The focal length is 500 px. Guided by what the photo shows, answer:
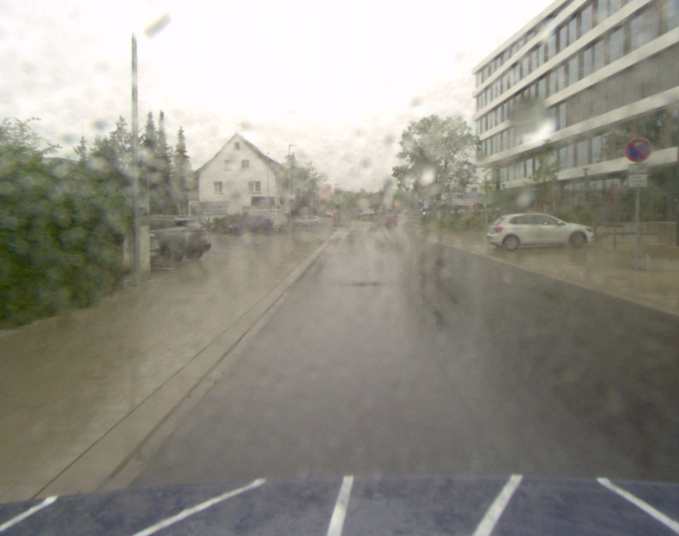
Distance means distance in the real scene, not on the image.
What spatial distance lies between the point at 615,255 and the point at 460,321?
566 inches

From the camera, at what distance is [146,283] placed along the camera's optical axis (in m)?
12.2

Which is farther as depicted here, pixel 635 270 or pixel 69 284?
pixel 635 270

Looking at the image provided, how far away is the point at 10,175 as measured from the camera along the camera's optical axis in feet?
24.7

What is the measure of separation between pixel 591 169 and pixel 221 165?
42138mm

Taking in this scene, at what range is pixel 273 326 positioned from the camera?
26.6 feet

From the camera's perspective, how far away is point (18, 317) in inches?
279

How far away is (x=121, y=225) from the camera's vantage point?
9.55 meters

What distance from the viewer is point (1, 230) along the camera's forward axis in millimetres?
6909

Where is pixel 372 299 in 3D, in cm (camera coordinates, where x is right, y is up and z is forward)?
(69, -60, 1014)

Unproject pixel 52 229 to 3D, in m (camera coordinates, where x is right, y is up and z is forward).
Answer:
(-4.42, 0.61, 7.74)

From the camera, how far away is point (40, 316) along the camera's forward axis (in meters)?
7.69

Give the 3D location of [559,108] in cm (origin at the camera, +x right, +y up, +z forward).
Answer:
(2477, 1792, 5370)

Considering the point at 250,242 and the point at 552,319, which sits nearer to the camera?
the point at 552,319

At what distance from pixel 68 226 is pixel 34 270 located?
33.2 inches

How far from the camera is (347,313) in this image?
8.88 m

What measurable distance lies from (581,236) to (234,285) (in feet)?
45.2

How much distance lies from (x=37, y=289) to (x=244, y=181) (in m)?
56.0

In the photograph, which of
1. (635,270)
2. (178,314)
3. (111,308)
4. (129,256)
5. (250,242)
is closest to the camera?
(178,314)

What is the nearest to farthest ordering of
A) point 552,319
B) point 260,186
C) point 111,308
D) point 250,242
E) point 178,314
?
1. point 552,319
2. point 178,314
3. point 111,308
4. point 250,242
5. point 260,186

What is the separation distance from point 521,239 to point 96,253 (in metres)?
15.2

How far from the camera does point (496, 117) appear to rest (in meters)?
75.5
